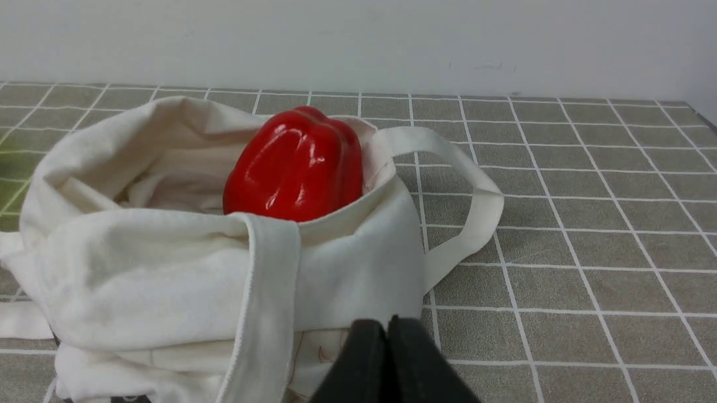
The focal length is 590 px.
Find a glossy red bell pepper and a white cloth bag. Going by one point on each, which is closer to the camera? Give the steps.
Glossy red bell pepper: at (295, 166), depth ~ 32.5 cm
White cloth bag: at (164, 270), depth ~ 24.7 cm
Depths: 24.7 < 32.5
Answer: white cloth bag
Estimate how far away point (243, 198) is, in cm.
33.9
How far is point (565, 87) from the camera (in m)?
0.584
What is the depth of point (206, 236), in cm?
25.9
